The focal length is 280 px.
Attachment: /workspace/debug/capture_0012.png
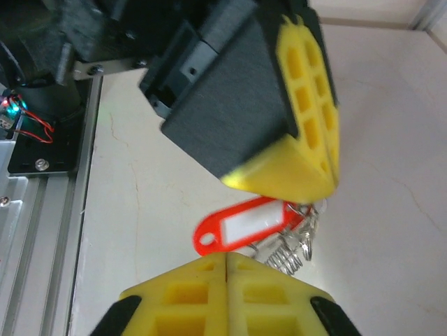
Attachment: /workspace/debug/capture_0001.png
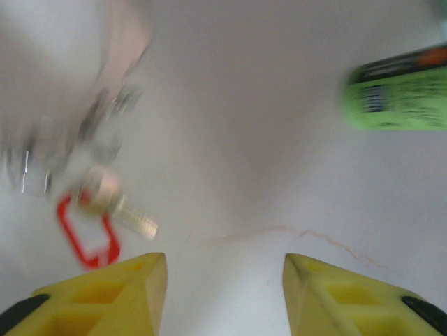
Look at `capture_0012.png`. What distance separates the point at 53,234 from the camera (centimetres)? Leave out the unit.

27.3

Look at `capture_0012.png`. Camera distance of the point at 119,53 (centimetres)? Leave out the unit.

8.7

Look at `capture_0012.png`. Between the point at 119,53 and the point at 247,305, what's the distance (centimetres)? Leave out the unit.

8.2

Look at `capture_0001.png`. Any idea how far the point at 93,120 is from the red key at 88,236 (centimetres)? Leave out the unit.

6.5

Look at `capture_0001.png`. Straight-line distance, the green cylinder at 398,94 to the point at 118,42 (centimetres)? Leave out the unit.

16.5

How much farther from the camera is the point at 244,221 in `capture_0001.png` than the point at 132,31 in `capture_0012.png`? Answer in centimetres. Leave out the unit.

11.1

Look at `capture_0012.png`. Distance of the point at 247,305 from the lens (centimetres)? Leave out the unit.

6.1

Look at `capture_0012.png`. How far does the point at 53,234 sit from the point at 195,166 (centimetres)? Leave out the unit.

16.8

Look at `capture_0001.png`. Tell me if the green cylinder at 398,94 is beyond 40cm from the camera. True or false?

false

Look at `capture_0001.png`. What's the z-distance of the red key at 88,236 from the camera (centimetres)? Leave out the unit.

15.4

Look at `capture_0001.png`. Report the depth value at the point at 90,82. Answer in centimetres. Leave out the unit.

14.4

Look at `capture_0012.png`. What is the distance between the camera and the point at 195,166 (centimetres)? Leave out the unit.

34.2

